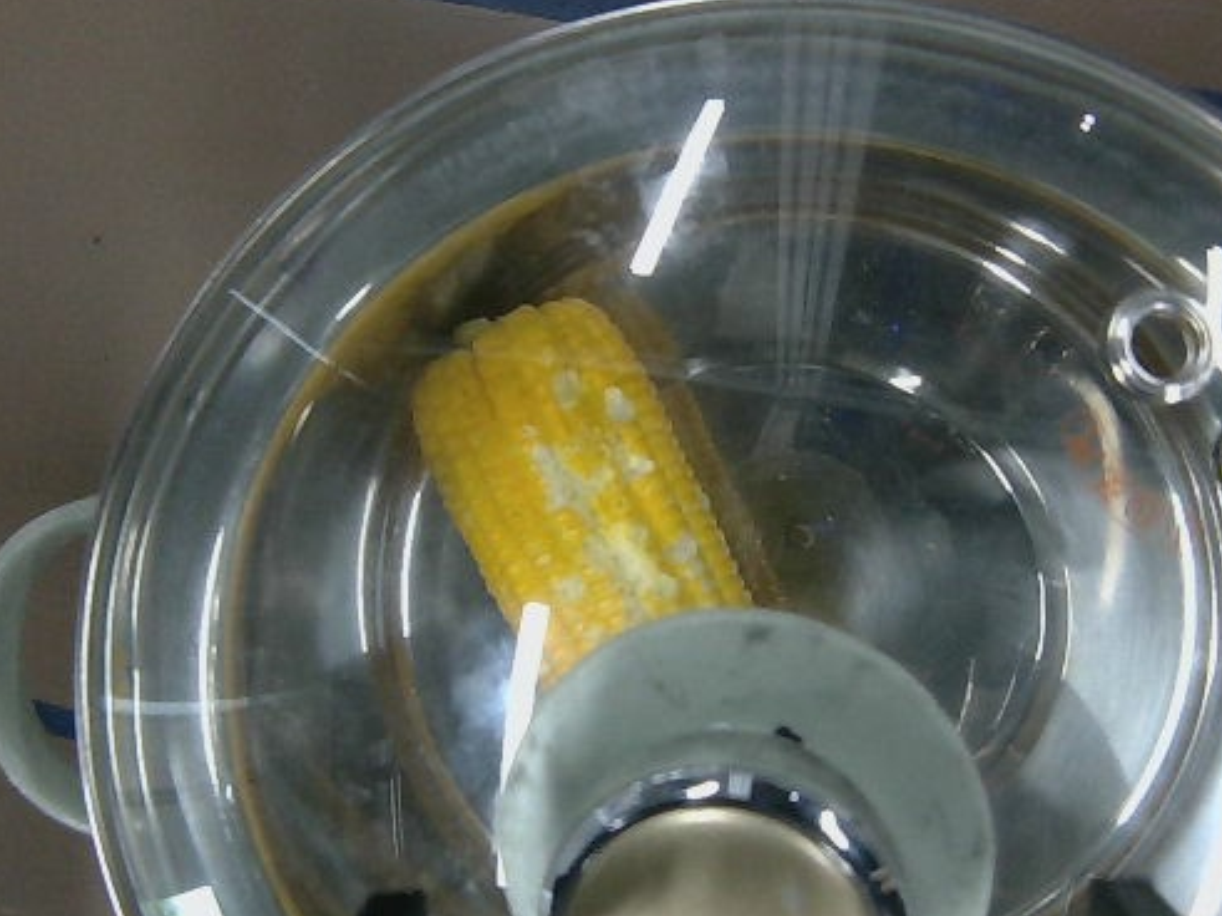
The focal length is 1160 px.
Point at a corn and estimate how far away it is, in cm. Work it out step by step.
Location: (566, 476)
Opposite edges: (462, 535), (673, 434)
Apparent size = √((673 - 462)² + (535 - 434)²) = 234 px
Real size ≈ 4.9 cm
Distance = focal length · real size / apparent size = 1160 · 4.9 / 234 = 24.3 cm
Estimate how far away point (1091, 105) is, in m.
0.180
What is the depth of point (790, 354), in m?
0.274
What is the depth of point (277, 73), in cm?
32.2
